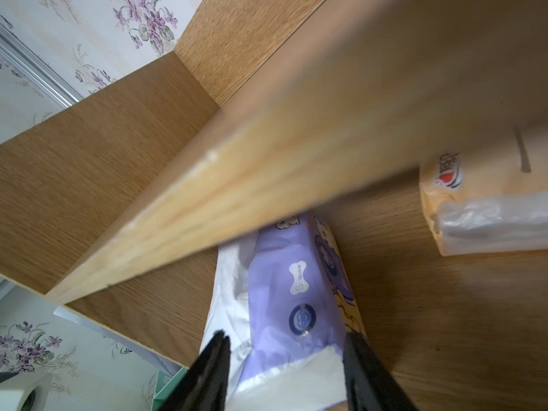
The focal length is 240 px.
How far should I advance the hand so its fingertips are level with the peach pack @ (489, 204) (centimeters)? About 4.6 cm along the axis.
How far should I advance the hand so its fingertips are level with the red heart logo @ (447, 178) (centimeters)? About 6.4 cm along the axis.
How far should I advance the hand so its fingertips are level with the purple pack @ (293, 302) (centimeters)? About 3.3 cm along the axis.
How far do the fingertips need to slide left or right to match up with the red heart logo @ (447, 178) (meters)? For the red heart logo @ (447, 178): 0.092 m to the right.
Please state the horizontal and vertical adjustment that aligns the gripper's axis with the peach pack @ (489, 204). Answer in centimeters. Aligning the claw with the peach pack @ (489, 204) in the gripper's frame takes 10.4 cm to the right and 3.7 cm up.
